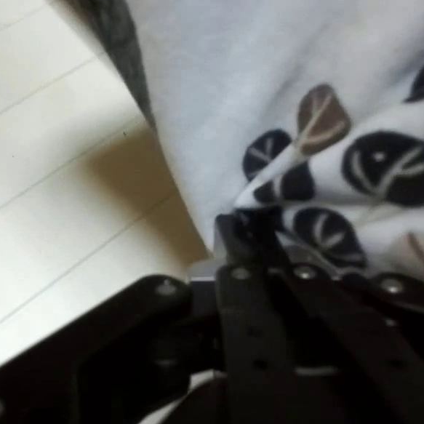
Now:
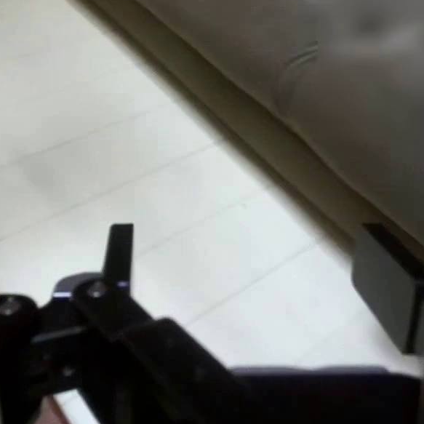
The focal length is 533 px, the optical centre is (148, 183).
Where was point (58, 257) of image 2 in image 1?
out of view
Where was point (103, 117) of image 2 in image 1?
out of view
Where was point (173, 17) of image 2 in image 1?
out of view
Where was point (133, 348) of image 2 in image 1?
on the gripper
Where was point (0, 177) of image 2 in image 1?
out of view
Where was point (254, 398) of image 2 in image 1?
on the gripper
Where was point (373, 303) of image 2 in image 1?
on the gripper
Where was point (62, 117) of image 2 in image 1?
out of view
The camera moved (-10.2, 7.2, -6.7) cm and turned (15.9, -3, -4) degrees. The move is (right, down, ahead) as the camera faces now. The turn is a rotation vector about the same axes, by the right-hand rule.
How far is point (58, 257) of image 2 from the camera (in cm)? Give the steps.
Same point in image 1: out of view, so can't triangulate
Depth by eye ≈ 51.4 cm
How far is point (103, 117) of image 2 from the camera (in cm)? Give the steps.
Same point in image 1: out of view, so can't triangulate
Depth by eye ≈ 64.6 cm
